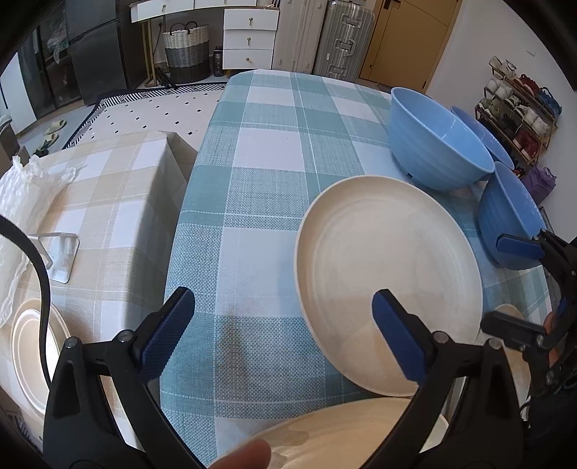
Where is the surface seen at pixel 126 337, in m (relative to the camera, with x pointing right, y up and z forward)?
(-0.059, -0.042, 0.061)

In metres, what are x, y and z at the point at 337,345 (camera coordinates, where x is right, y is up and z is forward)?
(0.045, -0.099, 0.162)

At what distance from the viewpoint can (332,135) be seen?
1.092 feet

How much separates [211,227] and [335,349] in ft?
0.53

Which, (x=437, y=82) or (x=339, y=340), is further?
(x=437, y=82)

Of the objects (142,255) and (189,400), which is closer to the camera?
(189,400)

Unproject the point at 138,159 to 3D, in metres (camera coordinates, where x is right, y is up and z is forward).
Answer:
(-0.312, 0.146, 0.391)

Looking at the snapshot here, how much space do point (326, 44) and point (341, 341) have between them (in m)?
2.03

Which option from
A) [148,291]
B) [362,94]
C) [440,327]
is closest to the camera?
[440,327]

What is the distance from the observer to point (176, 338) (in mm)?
84

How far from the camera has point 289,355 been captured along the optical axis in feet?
0.52

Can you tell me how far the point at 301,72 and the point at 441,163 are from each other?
73.77 inches

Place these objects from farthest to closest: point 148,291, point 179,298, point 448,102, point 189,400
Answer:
point 448,102 → point 148,291 → point 189,400 → point 179,298

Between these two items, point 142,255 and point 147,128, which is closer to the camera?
point 142,255

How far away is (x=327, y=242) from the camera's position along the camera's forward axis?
22.0 cm

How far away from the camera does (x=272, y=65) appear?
5.030 feet

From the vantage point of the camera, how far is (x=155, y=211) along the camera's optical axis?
0.37 m

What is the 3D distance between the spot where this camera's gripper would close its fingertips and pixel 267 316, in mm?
61

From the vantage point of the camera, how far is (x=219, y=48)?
1.44 meters

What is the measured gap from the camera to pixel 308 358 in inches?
6.28

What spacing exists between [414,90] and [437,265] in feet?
10.51

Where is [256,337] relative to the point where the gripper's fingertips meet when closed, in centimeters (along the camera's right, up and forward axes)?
(-2.1, -5.5, 3.4)

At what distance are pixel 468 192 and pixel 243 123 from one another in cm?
44.8

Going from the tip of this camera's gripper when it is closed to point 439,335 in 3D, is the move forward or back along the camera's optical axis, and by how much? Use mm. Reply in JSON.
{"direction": "back", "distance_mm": 68}

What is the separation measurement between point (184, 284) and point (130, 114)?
1.75m

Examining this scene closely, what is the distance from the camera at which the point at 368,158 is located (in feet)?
1.03

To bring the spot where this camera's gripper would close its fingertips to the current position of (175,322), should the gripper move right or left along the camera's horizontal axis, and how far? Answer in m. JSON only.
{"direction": "left", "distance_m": 0.048}
